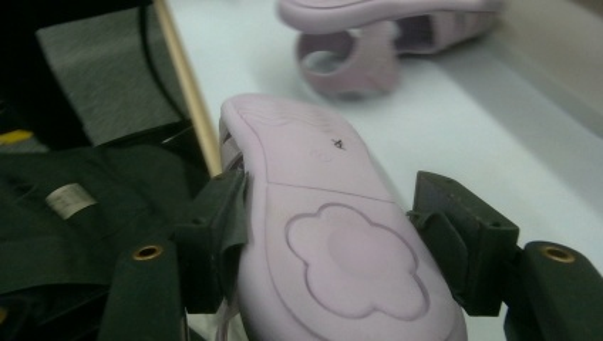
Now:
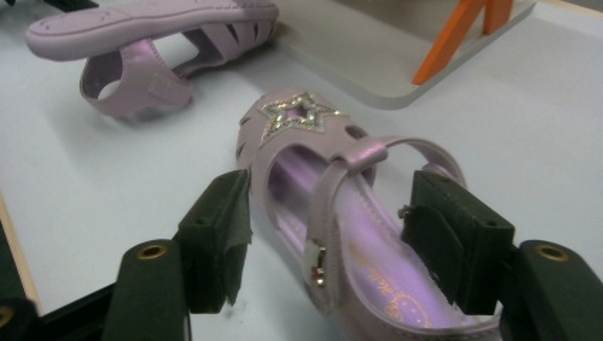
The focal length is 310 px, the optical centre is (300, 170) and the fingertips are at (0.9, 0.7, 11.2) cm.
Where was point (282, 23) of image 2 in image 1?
[500, 18]
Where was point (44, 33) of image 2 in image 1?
[305, 5]
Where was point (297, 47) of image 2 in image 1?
[511, 45]
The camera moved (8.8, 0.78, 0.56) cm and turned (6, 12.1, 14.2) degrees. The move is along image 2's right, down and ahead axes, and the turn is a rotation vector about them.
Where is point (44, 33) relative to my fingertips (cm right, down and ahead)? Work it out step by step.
Match in image 1: (305, 5)
Lens distortion: small
Without the rotation = (305, 5) rotated by (-6, -12.1, -14.2) degrees = (204, 52)
Parallax in x = 204 − 44 = 160 px
Pixels from centre = 204 − 300 = -96 px
Depth = (focal length × move right − pixels from centre × move ahead) / parallax = (310 × 8.8 − (-96) × 0.56) / 160 = (2728 − (-53.76)) / 160 = 2781.76 / 160 = 17.4 cm
Right of the camera ≈ -14.5 cm
Down from the camera ≈ -7.8 cm
From the fingertips = (right, down, depth) − fingertips = (-14.5, -7.8, 17.4) − (0.9, 0.7, 11.2) = (-15.4, -8.5, 6.2) cm
Between the fingers? no
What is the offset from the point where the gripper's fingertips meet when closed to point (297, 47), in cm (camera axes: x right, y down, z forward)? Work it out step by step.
Match in image 1: (511, 45)
Lens distortion: small
Without the rotation = (511, 45) rotated by (-6, -12.1, -14.2) degrees = (394, 58)
Parallax in x = 394 − 297 = 97 px
Pixels from centre = 394 − 300 = 94 px
Depth = (focal length × move right − pixels from centre × move ahead) / parallax = (310 × 8.8 − 94 × 0.56) / 97 = (2728 − 52.64) / 97 = 2675.36 / 97 = 27.6 cm
Right of the camera = (x − centre x) × depth / focal length = (297 − 300) × 27.6 / 310 = -0.3 cm
Down from the camera = (y − centre y) × depth / focal length = (47 − 170) × 27.6 / 310 = -11.0 cm
From the fingertips = (right, down, depth) − fingertips = (-0.3, -11.0, 27.6) − (0.9, 0.7, 11.2) = (-1.2, -11.7, 16.4) cm
Between the fingers? no
